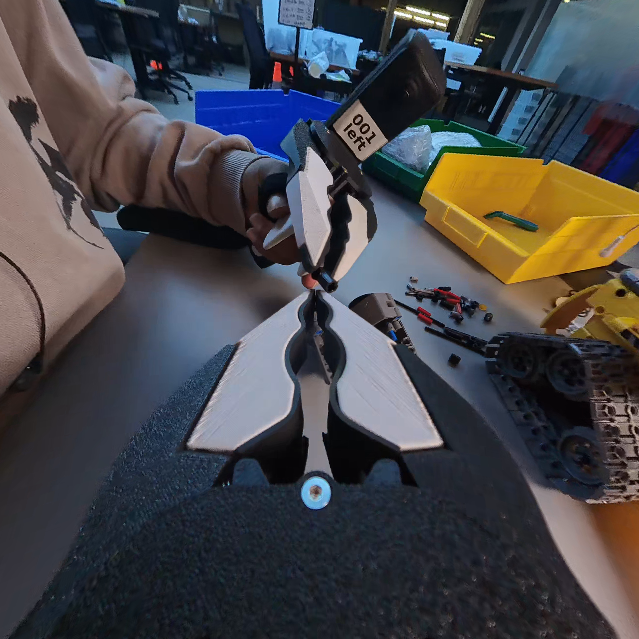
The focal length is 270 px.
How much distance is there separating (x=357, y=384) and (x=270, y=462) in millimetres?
32

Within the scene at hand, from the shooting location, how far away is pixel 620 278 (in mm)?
182

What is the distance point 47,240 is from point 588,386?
34.9cm

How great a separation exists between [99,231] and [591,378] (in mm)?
377

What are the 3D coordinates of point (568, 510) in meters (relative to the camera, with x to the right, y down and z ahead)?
(0.166, 0.128, 0.179)

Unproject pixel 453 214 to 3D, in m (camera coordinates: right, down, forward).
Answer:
(0.199, -0.156, 0.399)

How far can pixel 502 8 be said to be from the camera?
4646 mm

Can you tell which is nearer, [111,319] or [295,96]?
[111,319]

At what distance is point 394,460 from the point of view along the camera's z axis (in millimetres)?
62

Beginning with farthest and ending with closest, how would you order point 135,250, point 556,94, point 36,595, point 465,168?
point 556,94 → point 465,168 → point 135,250 → point 36,595

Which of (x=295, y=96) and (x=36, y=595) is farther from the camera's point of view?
(x=295, y=96)

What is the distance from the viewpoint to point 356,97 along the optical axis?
20.4 centimetres

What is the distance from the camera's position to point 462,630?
0.04 m

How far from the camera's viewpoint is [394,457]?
62 mm

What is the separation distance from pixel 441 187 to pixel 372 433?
0.49 metres

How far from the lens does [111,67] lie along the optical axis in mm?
279

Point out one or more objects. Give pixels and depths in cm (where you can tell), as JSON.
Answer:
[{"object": "tracked vehicle", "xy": [570, 397], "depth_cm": 19.0}, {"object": "grey tabletop", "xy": [207, 294], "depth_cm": 26.7}, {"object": "grey block", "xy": [380, 311], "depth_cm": 21.9}, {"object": "yellow bin", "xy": [467, 214]}, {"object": "green bin", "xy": [397, 169], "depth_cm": 51.6}, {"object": "small black connector", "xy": [326, 280], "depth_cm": 13.8}]

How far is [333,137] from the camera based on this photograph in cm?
22.2
